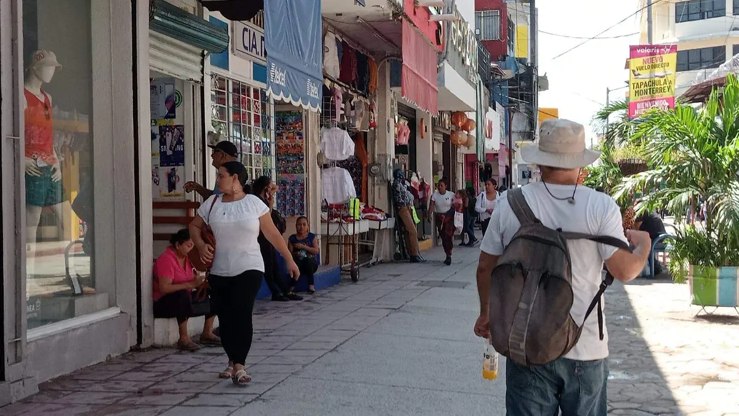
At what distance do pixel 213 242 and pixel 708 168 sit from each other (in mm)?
6349

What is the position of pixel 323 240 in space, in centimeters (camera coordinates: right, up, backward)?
(-75, -53, -1375)

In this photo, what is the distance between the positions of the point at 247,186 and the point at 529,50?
166 feet

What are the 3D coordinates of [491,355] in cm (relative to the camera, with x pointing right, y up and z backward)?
(52, -63, -363)

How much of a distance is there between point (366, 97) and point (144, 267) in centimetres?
911

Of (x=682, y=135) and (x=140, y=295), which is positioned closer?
(x=140, y=295)

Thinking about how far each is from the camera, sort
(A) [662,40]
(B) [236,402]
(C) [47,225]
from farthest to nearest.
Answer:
(A) [662,40]
(C) [47,225]
(B) [236,402]

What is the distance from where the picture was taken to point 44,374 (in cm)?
599

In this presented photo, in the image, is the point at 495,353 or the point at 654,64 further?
the point at 654,64

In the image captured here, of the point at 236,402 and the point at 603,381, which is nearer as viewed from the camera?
the point at 603,381

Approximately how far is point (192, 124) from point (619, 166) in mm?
9867

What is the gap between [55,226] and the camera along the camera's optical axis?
6641 mm

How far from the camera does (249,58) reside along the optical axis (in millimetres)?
10664

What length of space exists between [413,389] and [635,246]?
2829mm

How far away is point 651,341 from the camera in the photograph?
8109mm

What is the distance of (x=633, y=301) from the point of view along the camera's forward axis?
11062 mm

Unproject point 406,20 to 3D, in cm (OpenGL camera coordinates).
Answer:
(57, 286, -1303)

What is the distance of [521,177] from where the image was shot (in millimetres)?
64938

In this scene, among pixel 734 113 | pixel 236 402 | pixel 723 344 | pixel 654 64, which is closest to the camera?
pixel 236 402

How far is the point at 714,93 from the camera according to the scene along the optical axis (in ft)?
32.5

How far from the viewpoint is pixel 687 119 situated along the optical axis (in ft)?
32.4

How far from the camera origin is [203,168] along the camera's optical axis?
29.3ft

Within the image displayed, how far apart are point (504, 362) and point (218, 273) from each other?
251 cm
